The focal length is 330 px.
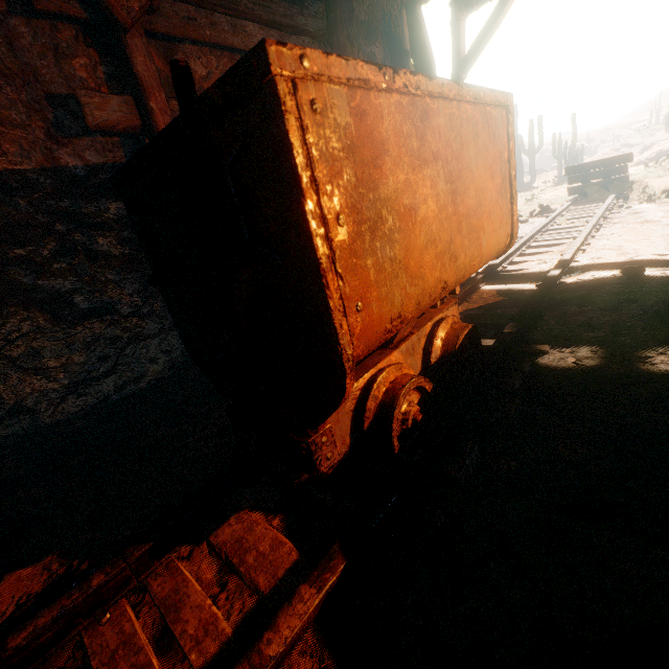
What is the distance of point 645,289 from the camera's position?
248 centimetres

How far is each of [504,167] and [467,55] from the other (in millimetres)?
7299

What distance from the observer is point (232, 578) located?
48.9 inches

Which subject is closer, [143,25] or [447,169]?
[447,169]

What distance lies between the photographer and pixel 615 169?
7.12 m

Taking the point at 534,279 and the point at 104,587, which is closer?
the point at 104,587

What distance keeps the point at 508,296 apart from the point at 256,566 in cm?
314

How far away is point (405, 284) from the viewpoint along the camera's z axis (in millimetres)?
1024

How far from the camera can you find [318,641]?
36.9 inches

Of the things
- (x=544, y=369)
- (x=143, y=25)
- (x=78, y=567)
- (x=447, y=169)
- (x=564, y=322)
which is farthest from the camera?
(x=143, y=25)

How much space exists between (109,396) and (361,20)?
229 inches

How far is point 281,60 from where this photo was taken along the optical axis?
2.08ft

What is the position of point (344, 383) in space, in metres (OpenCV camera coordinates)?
(0.03, 0.13, 0.87)

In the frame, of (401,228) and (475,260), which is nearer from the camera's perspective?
(401,228)

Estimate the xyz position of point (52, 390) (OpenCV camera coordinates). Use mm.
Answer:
(-2566, 509, 3047)

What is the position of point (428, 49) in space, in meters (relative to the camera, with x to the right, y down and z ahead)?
(1.58, -4.82, 5.66)

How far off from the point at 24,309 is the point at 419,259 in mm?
3368

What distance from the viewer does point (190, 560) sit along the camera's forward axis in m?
1.33

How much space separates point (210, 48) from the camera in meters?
3.27

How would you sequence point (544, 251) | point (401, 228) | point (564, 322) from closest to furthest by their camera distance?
1. point (401, 228)
2. point (564, 322)
3. point (544, 251)

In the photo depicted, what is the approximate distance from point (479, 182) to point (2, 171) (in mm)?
3234

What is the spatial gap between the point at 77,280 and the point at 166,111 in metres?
1.62

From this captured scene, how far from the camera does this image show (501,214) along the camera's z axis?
63.6 inches
